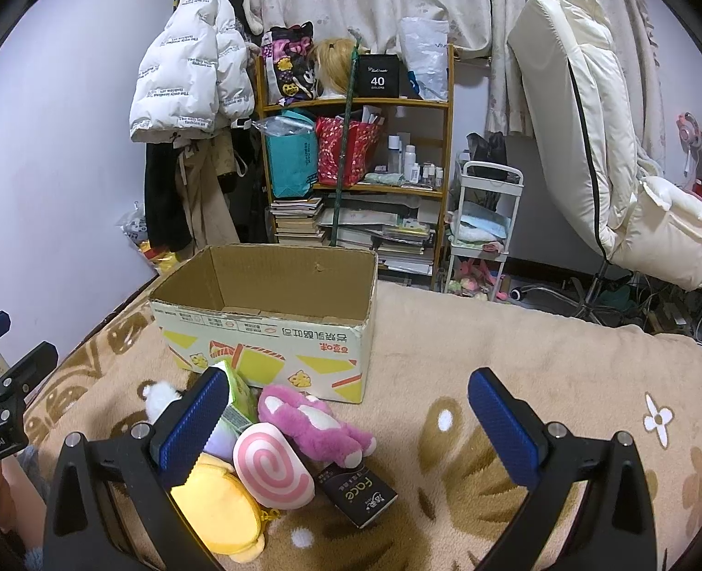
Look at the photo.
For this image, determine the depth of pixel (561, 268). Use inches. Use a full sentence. The distance between the lens and pixel (561, 268) is 45.8 in.
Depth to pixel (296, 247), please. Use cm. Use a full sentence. The camera sees pixel (296, 247) at a depth of 35.6 cm.
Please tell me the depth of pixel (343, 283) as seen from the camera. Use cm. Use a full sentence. Pixel (343, 283) is at a depth of 37.2 cm.
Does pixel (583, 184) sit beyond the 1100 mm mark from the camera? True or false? False.
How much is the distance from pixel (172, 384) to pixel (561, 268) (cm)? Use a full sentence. Measured in 3D, the distance from pixel (172, 384) to pixel (561, 268) is 158.7 cm.
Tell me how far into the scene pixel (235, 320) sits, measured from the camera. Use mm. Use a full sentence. The distance between the lens and pixel (235, 320) is 241 mm.
